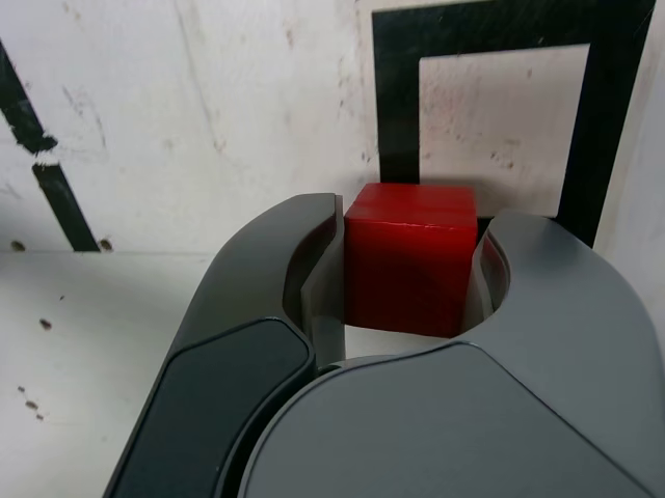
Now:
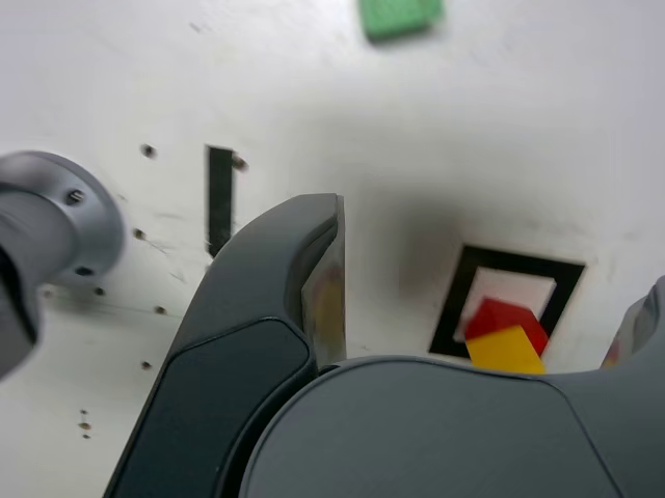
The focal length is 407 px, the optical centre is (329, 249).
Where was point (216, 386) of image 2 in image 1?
on the gripper
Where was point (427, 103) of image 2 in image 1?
out of view
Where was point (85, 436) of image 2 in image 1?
[38, 418]
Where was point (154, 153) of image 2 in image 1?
out of view
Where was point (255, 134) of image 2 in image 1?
out of view
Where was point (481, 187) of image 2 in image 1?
out of view
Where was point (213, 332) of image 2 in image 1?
on the gripper
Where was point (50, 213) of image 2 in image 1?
out of view
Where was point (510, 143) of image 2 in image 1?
out of view
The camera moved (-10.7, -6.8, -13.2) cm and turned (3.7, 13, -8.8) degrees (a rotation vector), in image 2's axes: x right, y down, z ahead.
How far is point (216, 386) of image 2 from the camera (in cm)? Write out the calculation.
In image 1: it moves with the camera, so can't triangulate
Depth by eye ≈ 6.7 cm
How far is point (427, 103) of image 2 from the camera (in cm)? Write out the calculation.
In image 1: out of view, so can't triangulate
Depth by eye ≈ 25.2 cm
